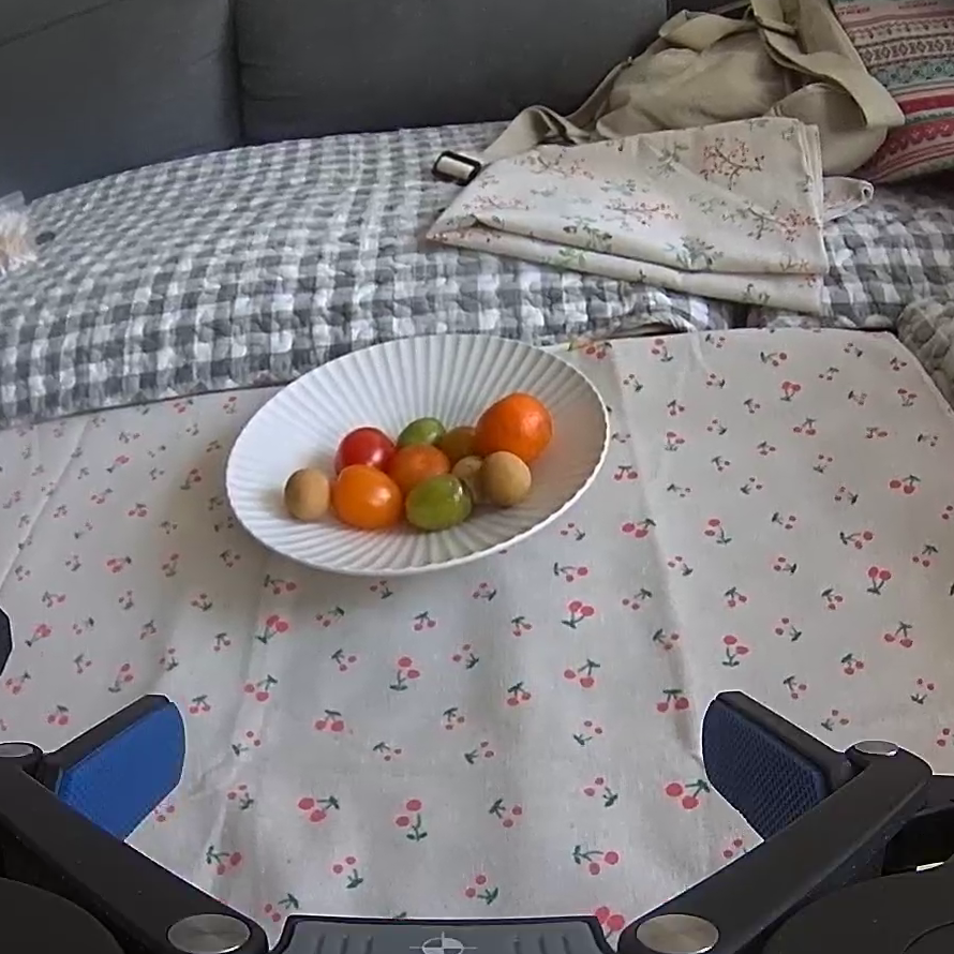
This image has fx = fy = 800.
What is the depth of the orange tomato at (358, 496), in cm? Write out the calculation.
True size ~ 3.8 cm
Opposite edges: (331, 496), (402, 496)
Apparent size = 402 - 331 = 71 px
Distance from the camera = focal length * true size / apparent size = 800 * 3.8 / 71 = 42.8 cm
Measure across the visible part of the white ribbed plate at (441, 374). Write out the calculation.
True size ~ 21.4 cm
Opposite edges: (227, 484), (607, 426)
Apparent size = sqrt((607 - 227)**2 + (484 - 426)**2) = 384 px
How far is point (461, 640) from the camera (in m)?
0.39
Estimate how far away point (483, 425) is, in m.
0.44
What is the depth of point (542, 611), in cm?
38.8
